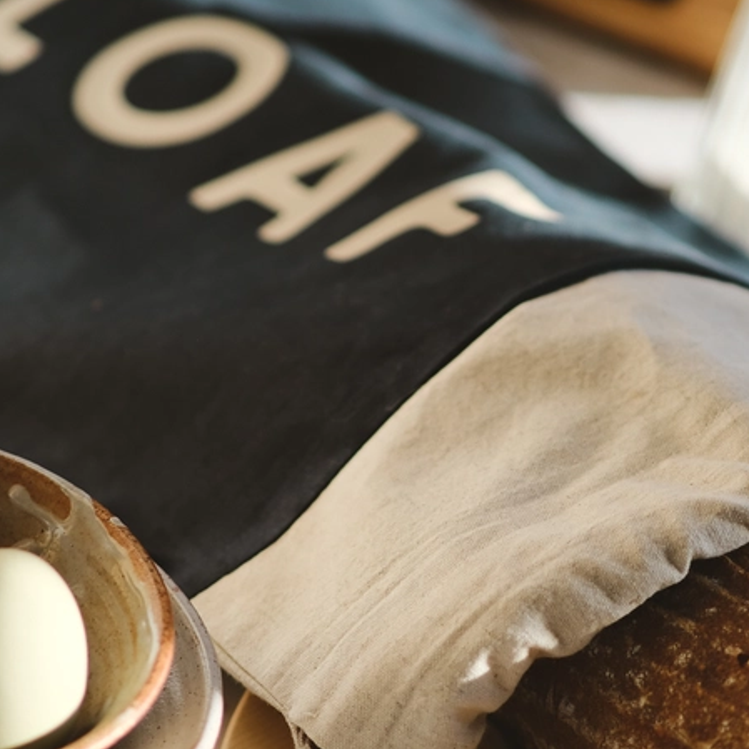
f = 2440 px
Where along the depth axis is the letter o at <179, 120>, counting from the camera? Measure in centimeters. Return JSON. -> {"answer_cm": 63.1}
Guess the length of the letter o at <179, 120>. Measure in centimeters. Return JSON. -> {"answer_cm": 5.8}
